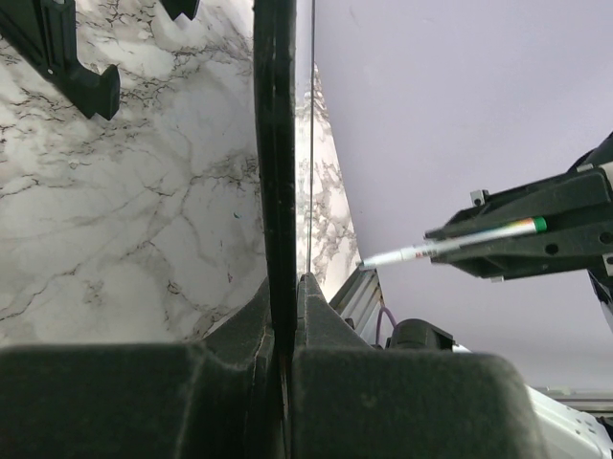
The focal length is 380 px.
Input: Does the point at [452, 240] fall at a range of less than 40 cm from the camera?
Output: Yes.
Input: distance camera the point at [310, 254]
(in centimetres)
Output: 49.8 cm.
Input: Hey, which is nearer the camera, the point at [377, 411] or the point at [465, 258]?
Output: The point at [377, 411].
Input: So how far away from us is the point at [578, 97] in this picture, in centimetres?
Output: 58.5 cm.
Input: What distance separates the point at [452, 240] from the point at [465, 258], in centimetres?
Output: 2.3 cm.
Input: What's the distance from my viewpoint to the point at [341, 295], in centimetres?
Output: 58.2 cm.
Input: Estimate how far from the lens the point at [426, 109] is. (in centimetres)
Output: 66.8 cm.
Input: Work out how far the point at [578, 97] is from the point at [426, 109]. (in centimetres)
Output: 23.0 cm.
